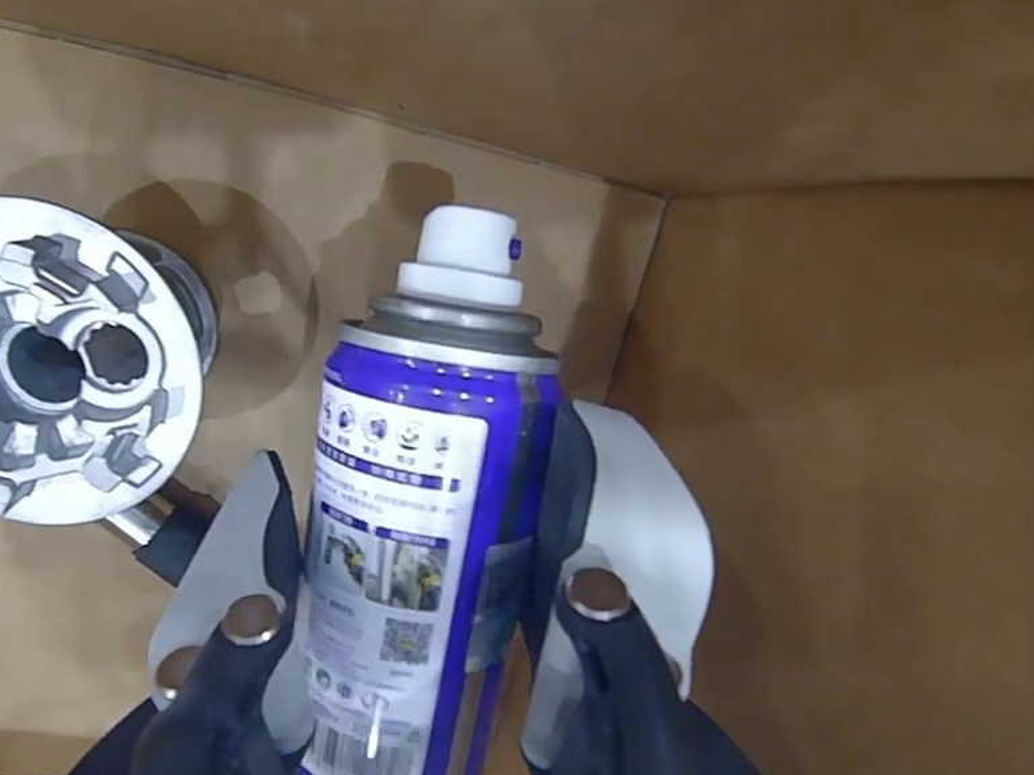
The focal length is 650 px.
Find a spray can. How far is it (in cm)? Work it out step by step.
Pixel: (441, 394)
Endpoints: (312, 500), (532, 538)
Apparent span = √((532 - 312)² + (538 - 500)²) = 223 px
Actual span ≈ 3.8 cm
Distance from the camera = focal length × actual span / apparent span = 650 × 3.8 / 223 = 11.1 cm
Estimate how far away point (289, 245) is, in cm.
15.6
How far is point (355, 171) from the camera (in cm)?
15.3
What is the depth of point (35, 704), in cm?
19.2
